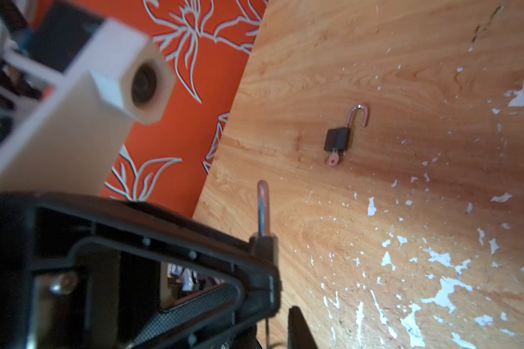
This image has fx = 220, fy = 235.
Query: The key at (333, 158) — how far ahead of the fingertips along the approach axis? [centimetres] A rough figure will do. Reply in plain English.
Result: The fingertips would draw level with the key at (333, 158) after a forward move of 22 centimetres.
